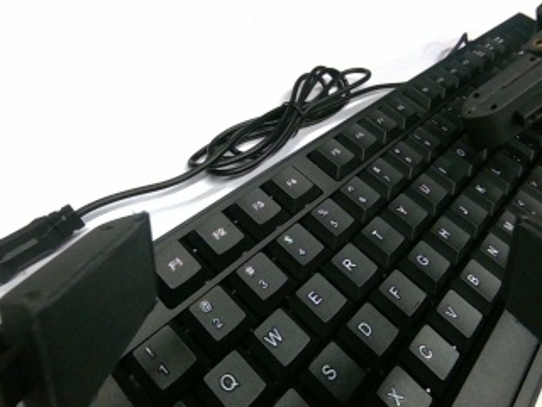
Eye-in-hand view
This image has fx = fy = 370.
**If you ran a tape measure from the lens to each object, which of the coil or the keys located at (344,280) would give the smaller reading? Format: JSON**
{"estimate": "the keys"}

**First claim: the keys located at (344,280) is closer to the camera than the coil. Second claim: the coil is closer to the camera than the keys located at (344,280). Which should be rejected, the first claim or the second claim? Format: JSON**
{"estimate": "the second claim"}

